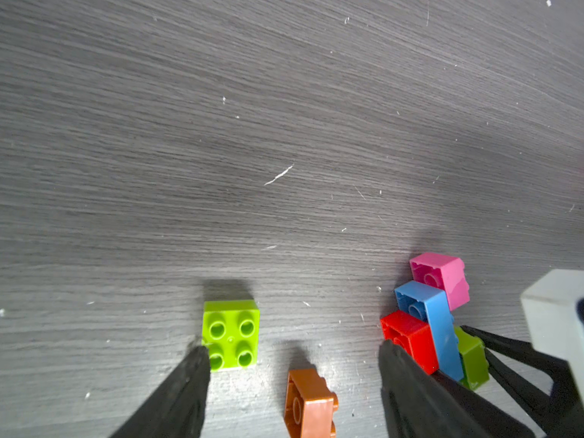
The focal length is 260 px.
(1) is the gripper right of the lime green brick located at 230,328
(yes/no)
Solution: Yes
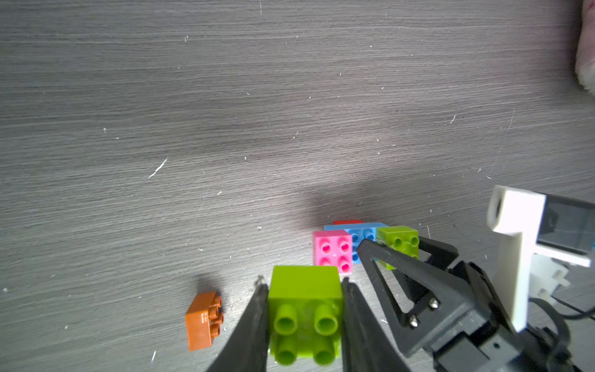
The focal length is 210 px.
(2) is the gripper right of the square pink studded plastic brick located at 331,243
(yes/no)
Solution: No
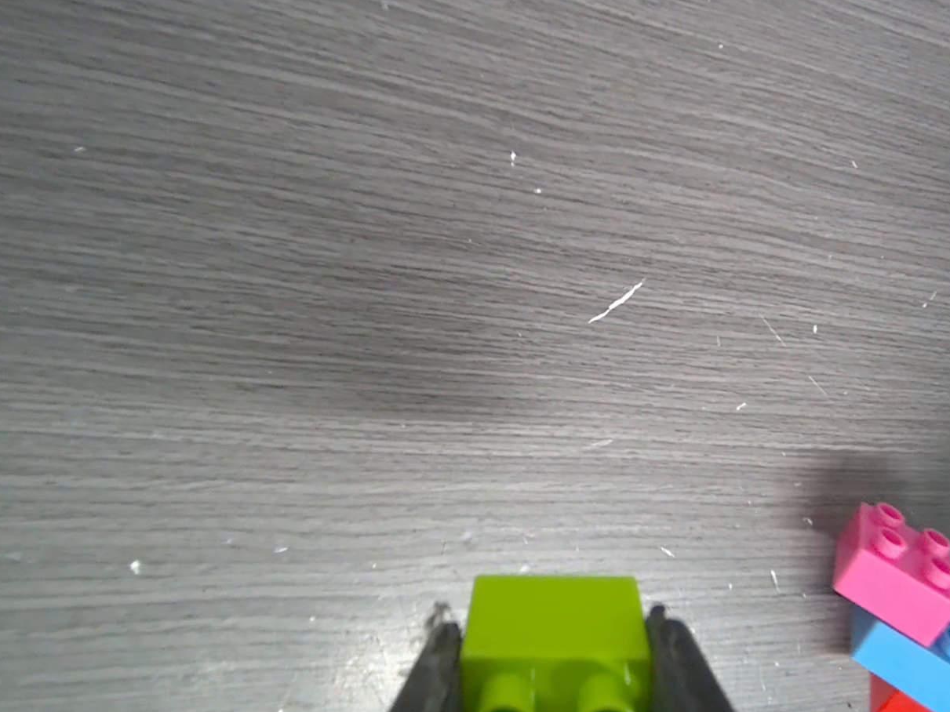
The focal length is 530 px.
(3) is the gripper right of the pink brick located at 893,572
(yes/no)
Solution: No
